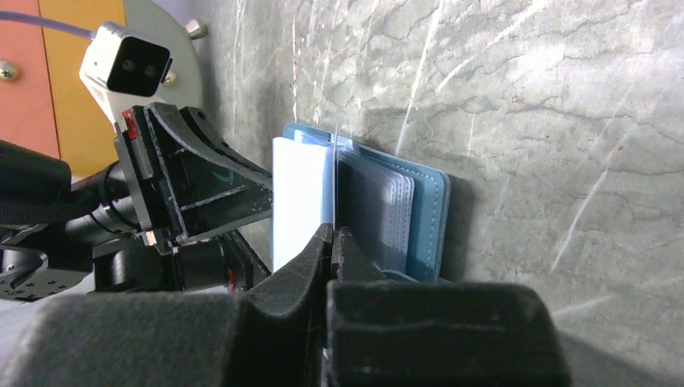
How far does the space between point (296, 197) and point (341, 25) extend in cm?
9.5

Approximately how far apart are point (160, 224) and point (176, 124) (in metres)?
0.070

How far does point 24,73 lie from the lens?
0.384 metres

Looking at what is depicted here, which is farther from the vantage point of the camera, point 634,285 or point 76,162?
point 76,162

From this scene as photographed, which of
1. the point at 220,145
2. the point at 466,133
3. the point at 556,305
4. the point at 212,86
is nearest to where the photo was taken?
the point at 556,305

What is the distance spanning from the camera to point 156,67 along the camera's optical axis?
27.7cm

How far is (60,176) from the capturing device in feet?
0.861

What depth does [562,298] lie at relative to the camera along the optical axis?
9.8 centimetres

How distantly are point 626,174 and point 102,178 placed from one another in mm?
313

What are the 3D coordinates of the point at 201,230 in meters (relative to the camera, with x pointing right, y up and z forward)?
(-0.099, -0.026, 0.254)

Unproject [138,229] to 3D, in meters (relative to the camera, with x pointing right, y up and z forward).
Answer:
(-0.158, -0.028, 0.281)

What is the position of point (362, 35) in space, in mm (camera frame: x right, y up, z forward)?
(10, 75, 169)

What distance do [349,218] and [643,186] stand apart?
4.67 inches

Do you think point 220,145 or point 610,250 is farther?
point 220,145

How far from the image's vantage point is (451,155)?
128 mm

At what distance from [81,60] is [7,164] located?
228 mm

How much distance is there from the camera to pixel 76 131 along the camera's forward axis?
407 millimetres

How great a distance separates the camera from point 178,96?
0.457 m

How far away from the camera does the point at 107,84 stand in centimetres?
25.7

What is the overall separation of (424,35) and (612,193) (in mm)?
84

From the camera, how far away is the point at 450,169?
0.424 ft

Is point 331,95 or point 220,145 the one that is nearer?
point 331,95

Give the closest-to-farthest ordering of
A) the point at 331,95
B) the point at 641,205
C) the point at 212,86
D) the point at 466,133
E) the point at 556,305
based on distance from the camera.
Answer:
the point at 641,205
the point at 556,305
the point at 466,133
the point at 331,95
the point at 212,86
